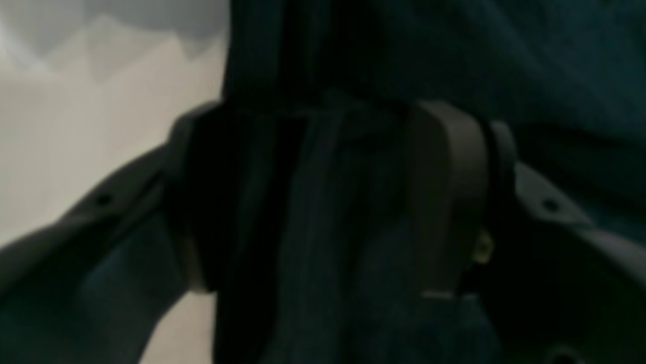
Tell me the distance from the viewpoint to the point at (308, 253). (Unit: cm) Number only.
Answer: 13.9
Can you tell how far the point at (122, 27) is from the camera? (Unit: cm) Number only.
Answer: 12.1
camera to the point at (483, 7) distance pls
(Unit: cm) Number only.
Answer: 13.2
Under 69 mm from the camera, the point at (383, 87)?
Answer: no
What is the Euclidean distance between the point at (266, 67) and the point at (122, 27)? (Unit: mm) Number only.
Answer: 47
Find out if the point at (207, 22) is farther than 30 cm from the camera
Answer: no
